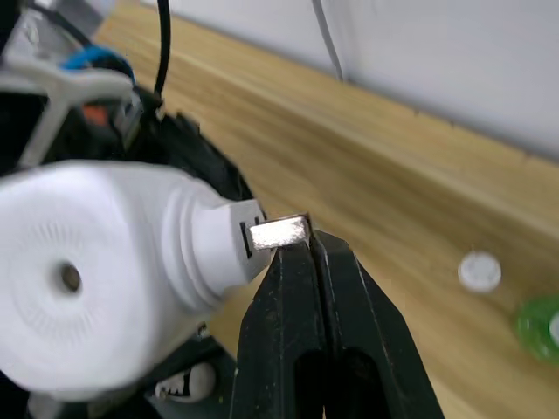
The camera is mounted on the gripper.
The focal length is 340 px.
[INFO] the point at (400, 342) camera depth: 6cm.
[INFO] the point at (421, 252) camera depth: 29cm.
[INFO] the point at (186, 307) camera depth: 8cm.
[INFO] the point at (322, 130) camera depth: 36cm.
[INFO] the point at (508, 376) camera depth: 24cm.
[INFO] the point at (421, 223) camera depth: 30cm.
